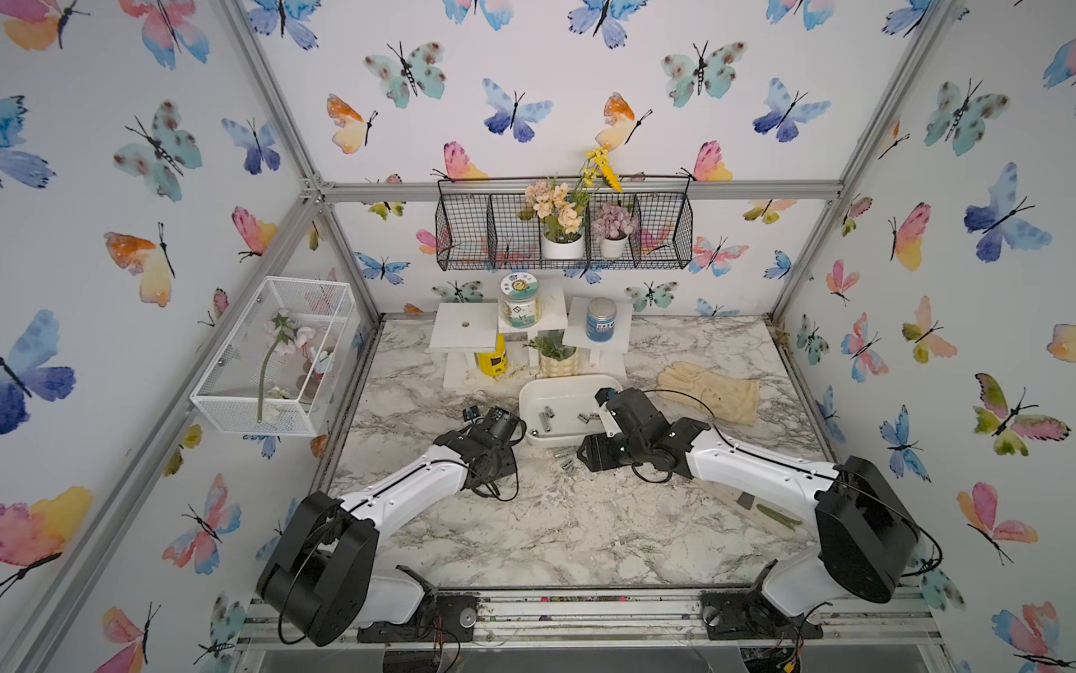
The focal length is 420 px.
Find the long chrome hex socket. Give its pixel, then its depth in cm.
(546, 415), 100.9 cm
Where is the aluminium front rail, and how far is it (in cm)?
(862, 613), 76.9 cm
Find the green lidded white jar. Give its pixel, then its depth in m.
(519, 290), 0.841 m
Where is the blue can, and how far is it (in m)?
(600, 315), 0.906 m
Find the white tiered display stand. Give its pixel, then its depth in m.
(462, 331), 0.991 m
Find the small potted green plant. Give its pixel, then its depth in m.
(556, 360), 1.003 m
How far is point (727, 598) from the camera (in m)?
0.769
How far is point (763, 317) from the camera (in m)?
1.246
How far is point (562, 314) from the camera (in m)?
0.924
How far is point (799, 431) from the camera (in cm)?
100.5
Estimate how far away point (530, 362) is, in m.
1.084
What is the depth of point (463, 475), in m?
0.601
